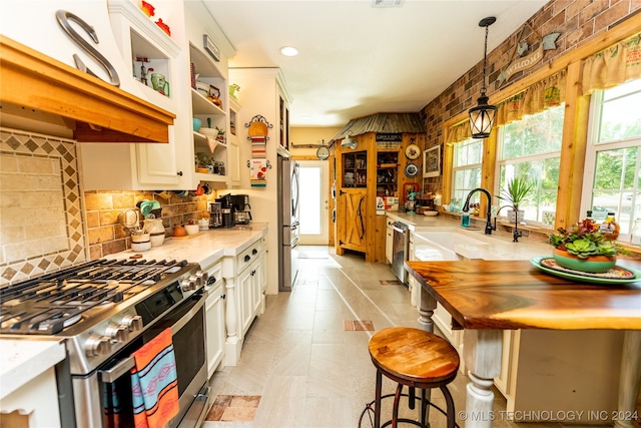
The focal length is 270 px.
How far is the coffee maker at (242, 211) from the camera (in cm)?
315.8
